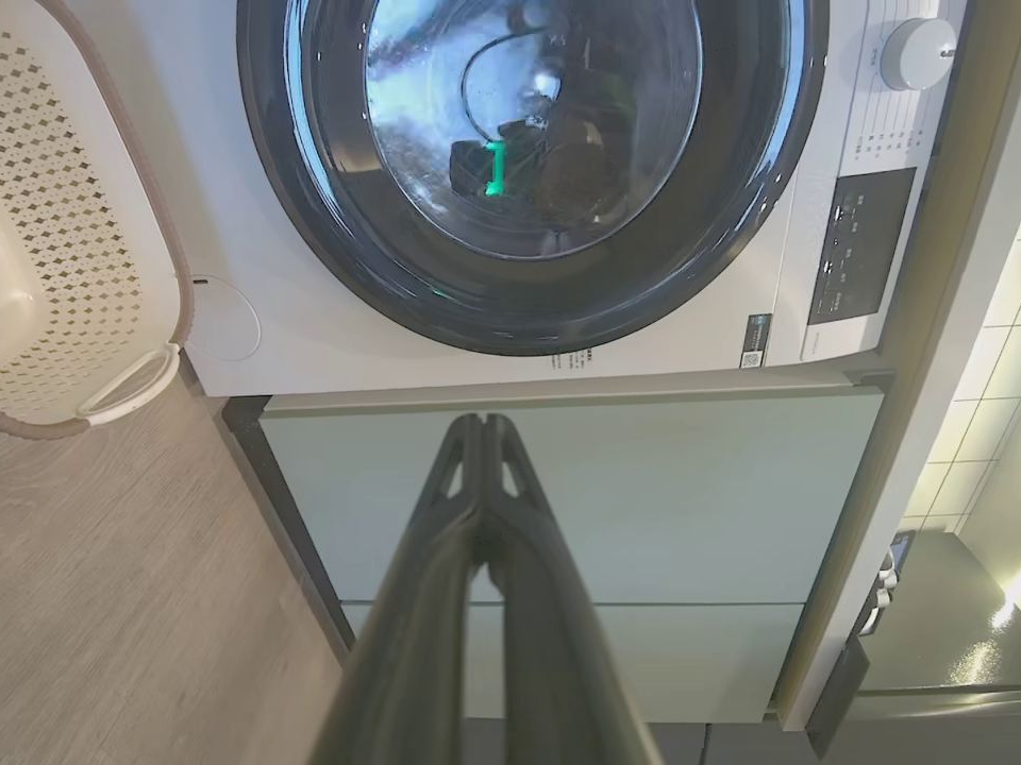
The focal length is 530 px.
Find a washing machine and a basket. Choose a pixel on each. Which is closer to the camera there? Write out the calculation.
Washing machine: pixel (512, 189), depth ≈ 52.8 cm
Basket: pixel (5, 285), depth ≈ 46.2 cm
Depths: 46.2 < 52.8
Closer to the camera: basket
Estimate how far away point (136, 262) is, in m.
0.485
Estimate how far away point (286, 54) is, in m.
0.443
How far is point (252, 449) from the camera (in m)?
0.779
